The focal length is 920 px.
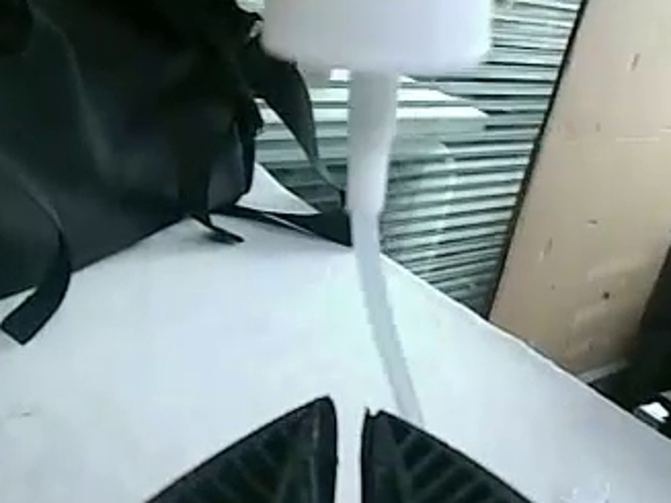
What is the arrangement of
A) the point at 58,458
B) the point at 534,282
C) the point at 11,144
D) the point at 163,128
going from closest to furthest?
1. the point at 58,458
2. the point at 11,144
3. the point at 163,128
4. the point at 534,282

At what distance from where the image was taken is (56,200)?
1.983ft

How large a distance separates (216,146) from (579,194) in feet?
2.449

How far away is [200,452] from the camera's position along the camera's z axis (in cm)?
47.7

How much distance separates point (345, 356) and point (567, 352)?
3.268 ft

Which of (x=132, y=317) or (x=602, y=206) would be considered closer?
(x=132, y=317)

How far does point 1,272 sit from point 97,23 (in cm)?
19.4

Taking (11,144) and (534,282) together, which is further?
(534,282)

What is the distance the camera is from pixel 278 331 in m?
0.604

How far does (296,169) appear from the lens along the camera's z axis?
99.8 centimetres

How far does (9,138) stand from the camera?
579 mm

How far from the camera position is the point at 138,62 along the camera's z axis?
0.677 metres

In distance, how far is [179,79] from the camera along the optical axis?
70.2 centimetres

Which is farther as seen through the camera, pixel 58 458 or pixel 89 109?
pixel 89 109

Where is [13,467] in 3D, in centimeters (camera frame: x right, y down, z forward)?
(-15.0, 10.1, 44.4)

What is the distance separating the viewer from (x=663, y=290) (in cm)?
165.6

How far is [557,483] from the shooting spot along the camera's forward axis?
51.0 cm

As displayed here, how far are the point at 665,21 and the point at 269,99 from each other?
74.2 centimetres

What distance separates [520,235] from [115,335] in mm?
800

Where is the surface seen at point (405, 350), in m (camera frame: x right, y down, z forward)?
(0.047, 0.066, 0.614)

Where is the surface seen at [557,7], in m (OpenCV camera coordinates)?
(0.275, -0.303, 1.141)

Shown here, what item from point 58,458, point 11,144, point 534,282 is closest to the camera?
point 58,458

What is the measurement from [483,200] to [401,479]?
1.143 metres
